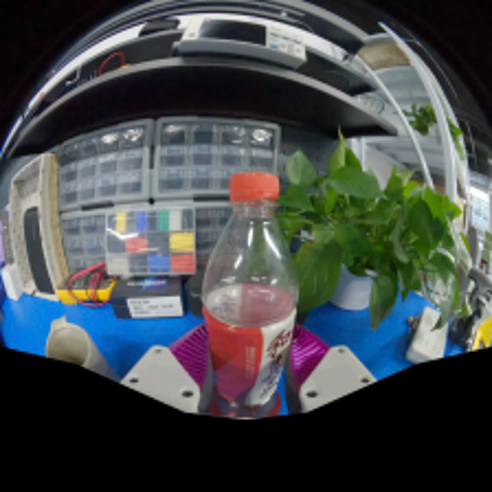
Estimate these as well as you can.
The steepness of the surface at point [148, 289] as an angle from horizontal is 4 deg.
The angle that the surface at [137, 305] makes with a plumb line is 1 deg.
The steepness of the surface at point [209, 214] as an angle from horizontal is 86 deg.
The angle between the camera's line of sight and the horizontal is 18 deg.
